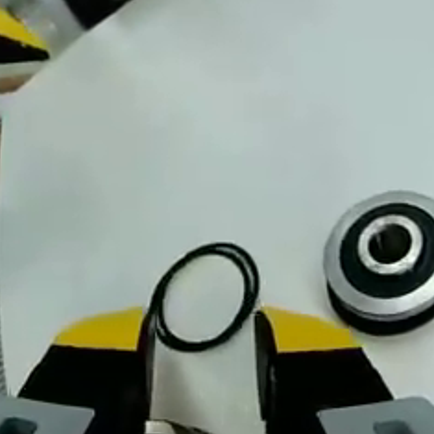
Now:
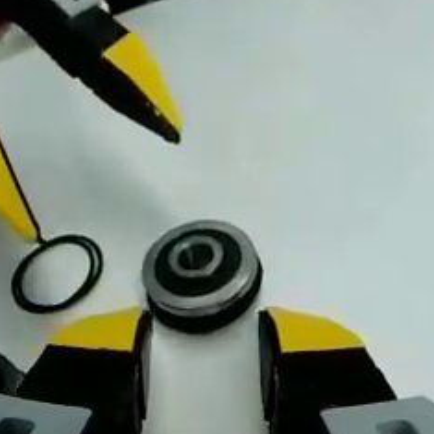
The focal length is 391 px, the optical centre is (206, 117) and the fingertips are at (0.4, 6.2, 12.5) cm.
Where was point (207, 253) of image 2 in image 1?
[404, 238]
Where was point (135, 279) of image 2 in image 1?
[306, 282]
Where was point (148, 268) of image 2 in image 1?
[332, 266]
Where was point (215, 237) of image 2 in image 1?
[404, 215]
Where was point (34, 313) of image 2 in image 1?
[192, 352]
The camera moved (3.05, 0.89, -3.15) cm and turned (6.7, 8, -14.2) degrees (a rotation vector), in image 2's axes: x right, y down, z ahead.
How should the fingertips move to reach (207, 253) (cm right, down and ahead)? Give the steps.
Same point in image 1: (404, 238)
Lens distortion: too large to triangulate
Estimated depth ≈ 13.5 cm
Right of the camera ≈ 0.1 cm
Down from the camera ≈ 4.9 cm
From the fingertips = (right, down, depth) − fingertips = (0.1, 4.9, 13.5) − (0.4, 6.2, 12.5) = (-0.3, -1.3, 1.0) cm
Between the fingers? maybe
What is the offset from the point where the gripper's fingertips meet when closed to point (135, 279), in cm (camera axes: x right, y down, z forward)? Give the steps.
Same point in image 1: (306, 282)
Lens distortion: large, but it mostly cancels out here
Corrected for the turn = (306, 282) rotated by (-6.7, -8, 14.2) degrees = (204, 349)
Parallax in y = 349 − 279 = 70 px
Pixels from centre = 349 − 117 = 232 px
Depth = (focal length × move down − pixels from centre × move ahead) / parallax = (391 × 0.89 − 232 × (-3.15)) / 70 = (347.99 − (-730.8)) / 70 = 1078.79 / 70 = 15.4 cm
Right of the camera ≈ -3.0 cm
Down from the camera ≈ 6.9 cm
From the fingertips = (right, down, depth) − fingertips = (-3.0, 6.9, 15.4) − (0.4, 6.2, 12.5) = (-3.4, 0.7, 2.9) cm
Between the fingers? no
